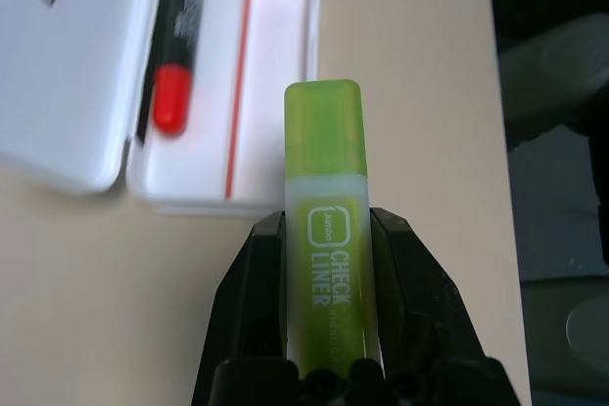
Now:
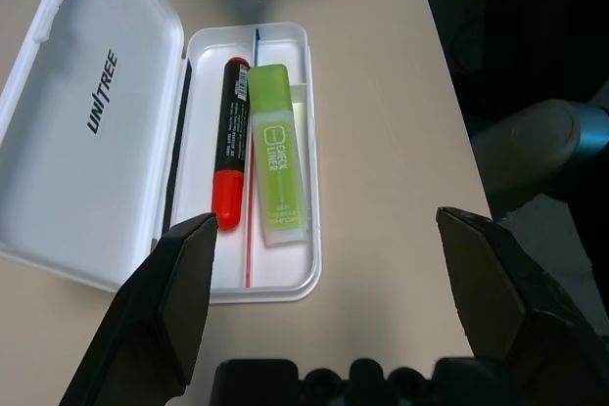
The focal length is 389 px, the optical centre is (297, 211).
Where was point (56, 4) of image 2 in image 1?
out of view
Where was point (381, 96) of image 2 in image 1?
out of view
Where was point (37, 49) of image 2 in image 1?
out of view
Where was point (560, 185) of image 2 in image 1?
[585, 117]
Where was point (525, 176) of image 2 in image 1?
[548, 104]
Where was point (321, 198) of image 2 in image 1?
hidden
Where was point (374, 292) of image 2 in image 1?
hidden
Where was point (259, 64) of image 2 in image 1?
out of view
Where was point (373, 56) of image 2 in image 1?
out of view
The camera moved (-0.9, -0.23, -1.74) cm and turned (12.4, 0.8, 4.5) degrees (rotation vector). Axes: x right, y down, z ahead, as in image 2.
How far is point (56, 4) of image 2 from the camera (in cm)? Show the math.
Same point in image 1: out of view, so can't triangulate
Depth by eye ≈ 17.1 cm
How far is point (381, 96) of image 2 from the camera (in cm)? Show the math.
Same point in image 1: out of view, so can't triangulate
Depth by eye ≈ 26.4 cm
